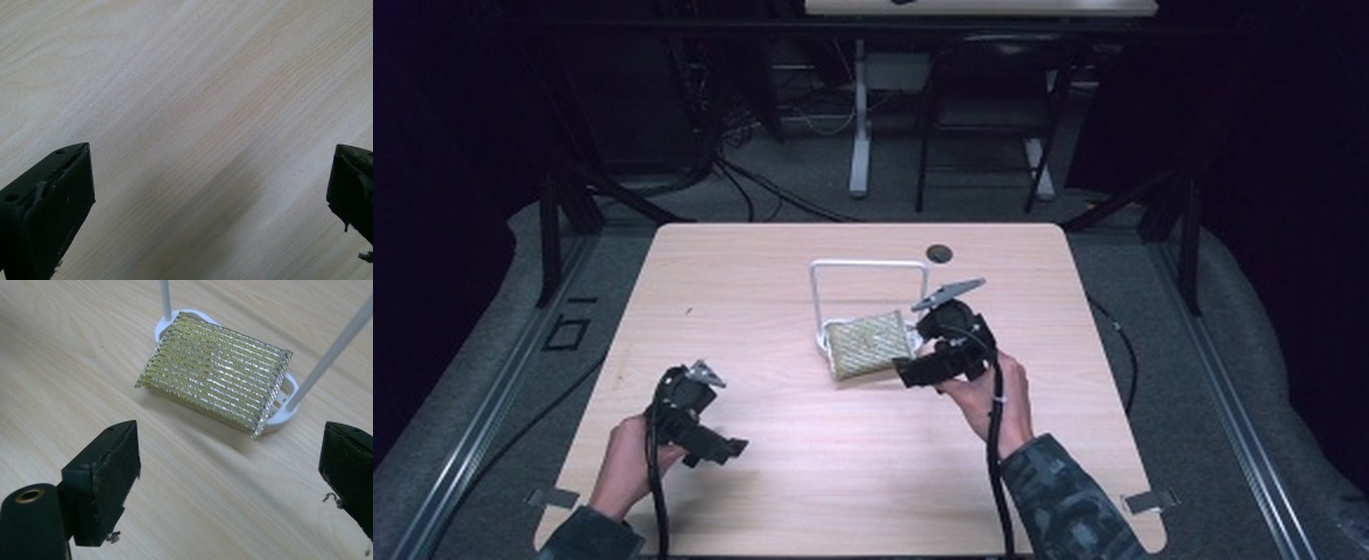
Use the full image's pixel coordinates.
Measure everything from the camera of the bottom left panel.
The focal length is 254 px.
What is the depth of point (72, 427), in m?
0.250
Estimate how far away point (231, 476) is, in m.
0.235
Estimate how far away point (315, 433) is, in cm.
25.4
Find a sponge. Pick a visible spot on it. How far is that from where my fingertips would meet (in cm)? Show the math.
Where the fingertips would meet: pixel (226, 434), depth ≈ 11.2 cm
Sponge: pixel (217, 370), depth ≈ 23.2 cm
Forward = object depth - fingertip depth = 23.2 - 11.2 = 12.0 cm
Right of the fingertips ≈ 0.1 cm
Down from the fingertips ≈ -5.2 cm
Distance = √(forward² + right² + down²) = √(12.0² + 0.1² + (-5.2)²) = 13.1 cm
